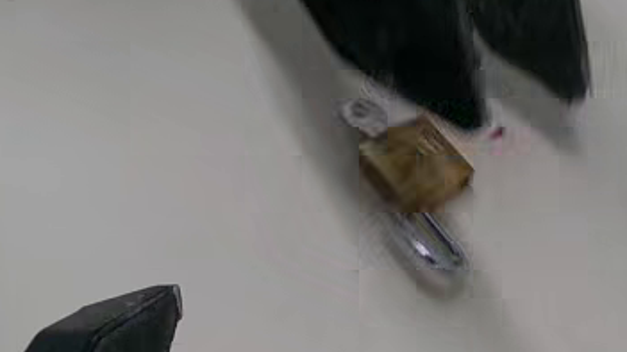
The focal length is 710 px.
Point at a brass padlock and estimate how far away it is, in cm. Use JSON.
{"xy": [413, 165], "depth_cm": 19.5}
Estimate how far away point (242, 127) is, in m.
0.203
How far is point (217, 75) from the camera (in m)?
0.212
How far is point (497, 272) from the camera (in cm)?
18.6
